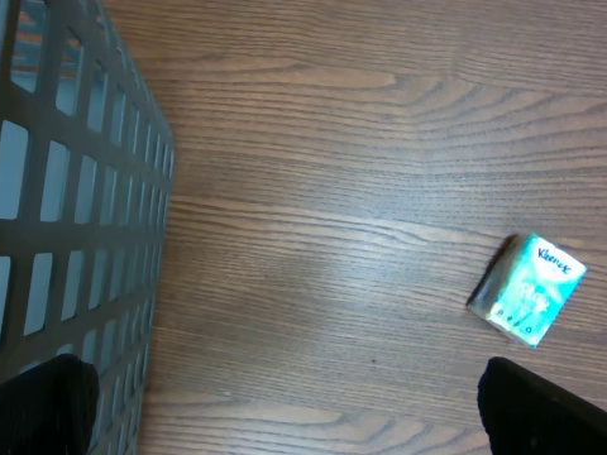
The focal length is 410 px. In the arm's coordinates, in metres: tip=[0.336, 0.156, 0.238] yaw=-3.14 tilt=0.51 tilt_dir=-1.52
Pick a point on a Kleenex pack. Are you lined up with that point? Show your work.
Kleenex pack: pixel (529, 285)
Going straight down, the gripper lands at: (290, 285)
Gap right in the image ≈ 0.180 m
Gap up in the image ≈ 0.005 m
Image right, in the arm's axes = (cos(yaw), sin(yaw)) = (cos(-3.14), sin(-3.14)) = (-1.000, -0.002)
Image up, in the arm's axes = (-sin(yaw), cos(yaw)) = (0.002, -1.000)
Move = gap right · image right + gap up · image up = 0.180 · (-1.000, -0.002) + 0.005 · (0.002, -1.000) = (-0.180, -0.005) m
Target = tip + move = (0.336, 0.156) + (-0.180, -0.005) = (0.156, 0.151) m
Distance to move = √((-0.180)² + (-0.005)²) = 0.180 m
Lined up (within 0.02 m)? 0.180 ≥ 0.02, so no
